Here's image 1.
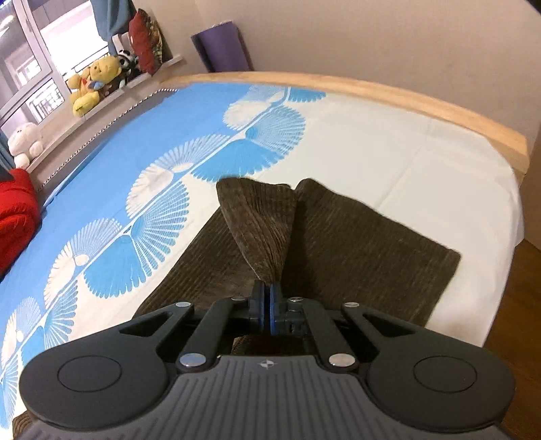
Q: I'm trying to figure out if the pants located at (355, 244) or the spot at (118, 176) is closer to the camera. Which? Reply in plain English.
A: Measured from the camera, the closer of the pants located at (355, 244) and the spot at (118, 176) is the pants located at (355, 244).
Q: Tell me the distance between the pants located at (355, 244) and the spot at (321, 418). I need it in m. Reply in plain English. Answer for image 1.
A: Straight-line distance, the pants located at (355, 244) to the spot at (321, 418): 0.289 meters.
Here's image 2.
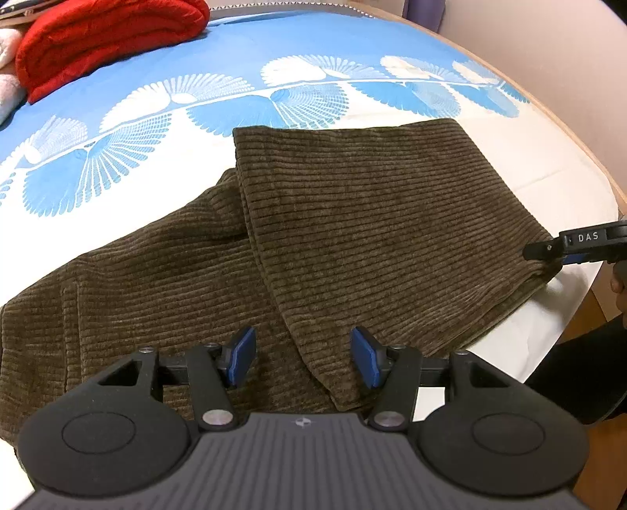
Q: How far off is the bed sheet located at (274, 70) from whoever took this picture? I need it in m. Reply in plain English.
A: The depth of the bed sheet located at (274, 70) is 0.551 meters.
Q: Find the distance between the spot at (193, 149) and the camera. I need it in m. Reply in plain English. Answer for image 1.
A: The photo places the spot at (193, 149) at a depth of 0.619 meters.
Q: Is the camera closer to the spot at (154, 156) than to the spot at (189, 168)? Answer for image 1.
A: no
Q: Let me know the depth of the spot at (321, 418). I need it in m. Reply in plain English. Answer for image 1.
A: Relative to the camera, the spot at (321, 418) sits at a depth of 0.039 meters.
